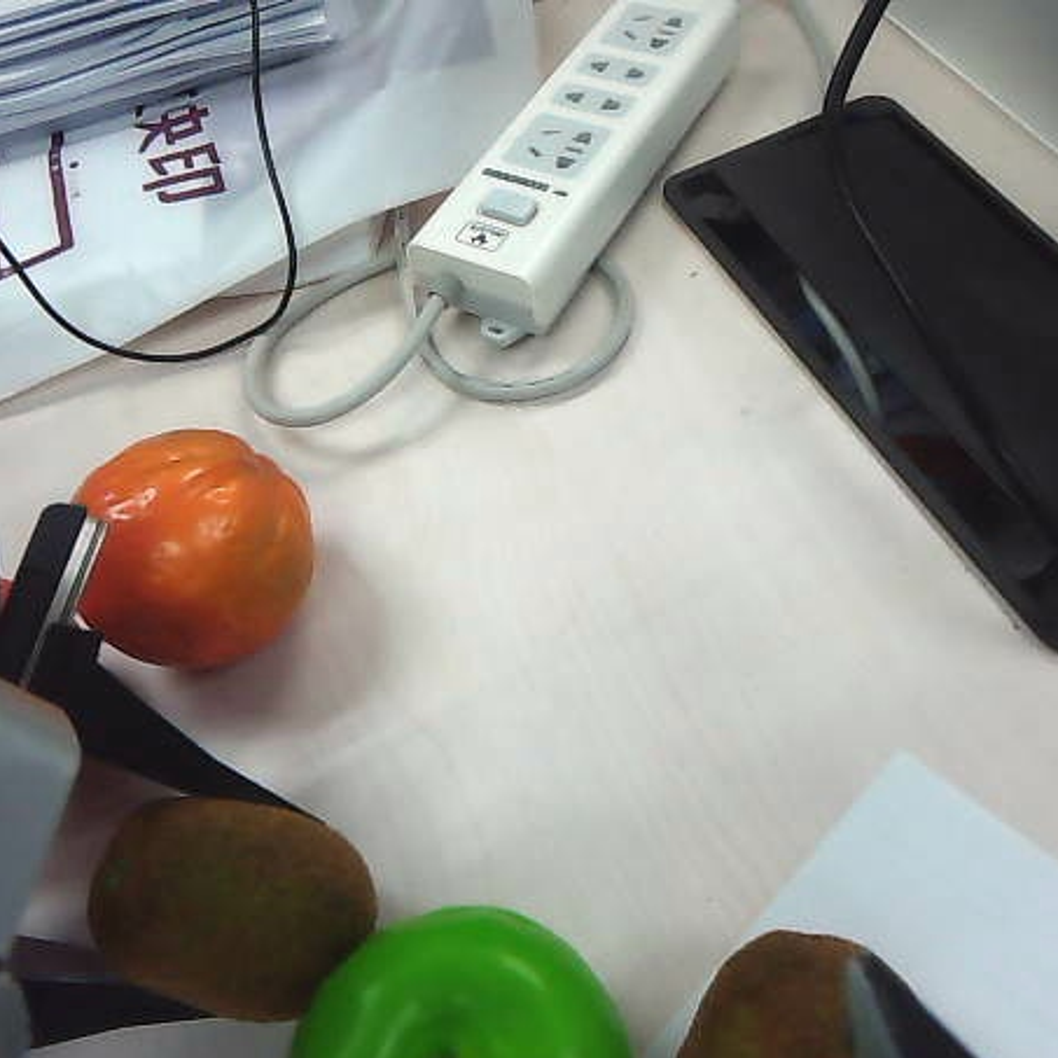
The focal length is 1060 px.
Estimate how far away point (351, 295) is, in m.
0.46
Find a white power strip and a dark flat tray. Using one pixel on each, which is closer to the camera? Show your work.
White power strip: pixel (575, 143), depth ~ 43.0 cm
Dark flat tray: pixel (984, 374), depth ~ 38.0 cm
Comparison: 38.0 < 43.0
Closer: dark flat tray
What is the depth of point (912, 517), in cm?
36.6
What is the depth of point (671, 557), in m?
0.37
